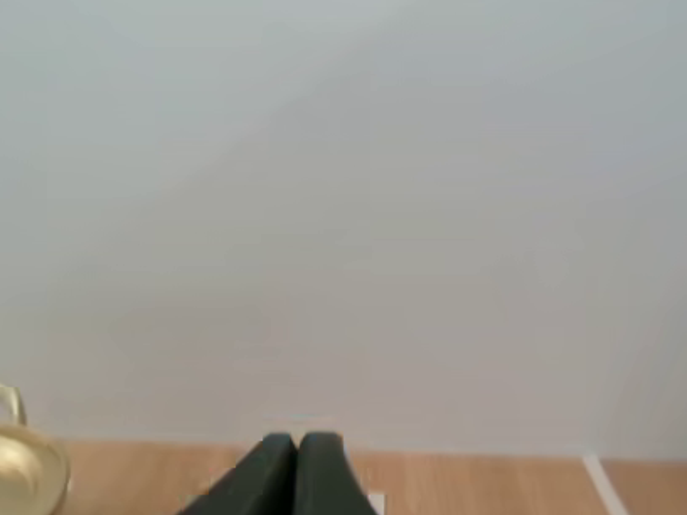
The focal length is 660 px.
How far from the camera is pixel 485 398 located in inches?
19.40

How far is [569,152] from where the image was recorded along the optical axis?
0.444 meters

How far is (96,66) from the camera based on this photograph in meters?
0.453

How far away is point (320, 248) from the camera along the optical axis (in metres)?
0.473

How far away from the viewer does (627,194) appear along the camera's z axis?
448 millimetres

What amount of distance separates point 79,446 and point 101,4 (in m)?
0.328

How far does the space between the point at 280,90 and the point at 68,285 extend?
0.216 m

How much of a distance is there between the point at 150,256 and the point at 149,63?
135 millimetres

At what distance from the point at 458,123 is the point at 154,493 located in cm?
33.2

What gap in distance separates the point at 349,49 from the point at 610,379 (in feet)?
1.007

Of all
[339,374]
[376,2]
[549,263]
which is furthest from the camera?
[339,374]

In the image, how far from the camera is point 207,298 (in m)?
0.489

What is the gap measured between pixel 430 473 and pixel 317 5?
0.338 metres

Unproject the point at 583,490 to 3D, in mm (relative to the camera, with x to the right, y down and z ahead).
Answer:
(173, 168, 453)

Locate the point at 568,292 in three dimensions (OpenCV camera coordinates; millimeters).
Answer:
(164, 25, 468)

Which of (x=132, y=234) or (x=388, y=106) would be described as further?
(x=132, y=234)

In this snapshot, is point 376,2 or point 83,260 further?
point 83,260

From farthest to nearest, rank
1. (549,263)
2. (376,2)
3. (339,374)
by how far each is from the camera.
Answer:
(339,374) → (549,263) → (376,2)

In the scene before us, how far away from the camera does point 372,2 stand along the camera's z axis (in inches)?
16.95

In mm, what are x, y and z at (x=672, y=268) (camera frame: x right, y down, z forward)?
(237, 8, 458)

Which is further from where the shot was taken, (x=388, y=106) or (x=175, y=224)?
(x=175, y=224)

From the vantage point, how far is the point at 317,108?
0.450 meters

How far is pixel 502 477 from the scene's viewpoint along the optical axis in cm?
47.3
